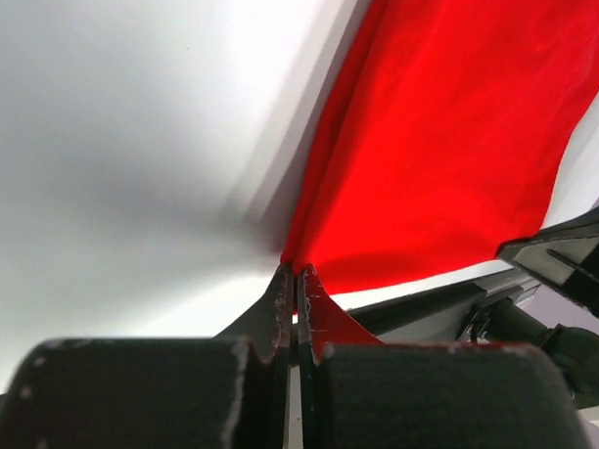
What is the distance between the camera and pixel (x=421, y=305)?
Around 341 millimetres
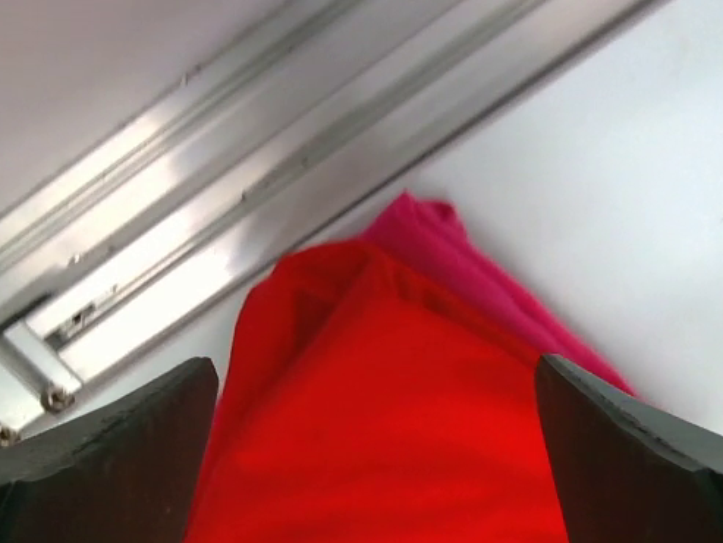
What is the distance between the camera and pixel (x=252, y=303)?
Around 216 millimetres
